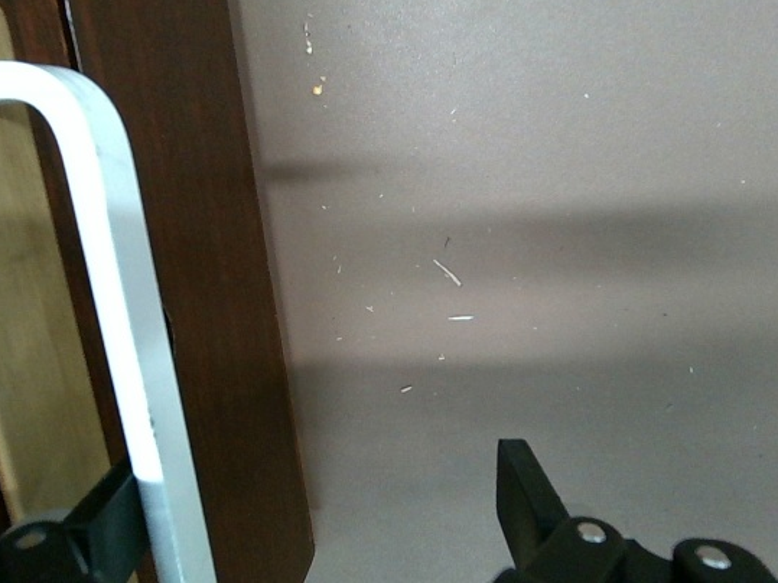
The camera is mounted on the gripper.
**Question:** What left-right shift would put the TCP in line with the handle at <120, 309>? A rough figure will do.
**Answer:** 4 cm to the left

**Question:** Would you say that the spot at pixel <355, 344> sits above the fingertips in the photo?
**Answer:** yes

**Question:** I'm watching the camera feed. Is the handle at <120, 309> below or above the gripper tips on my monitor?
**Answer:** above

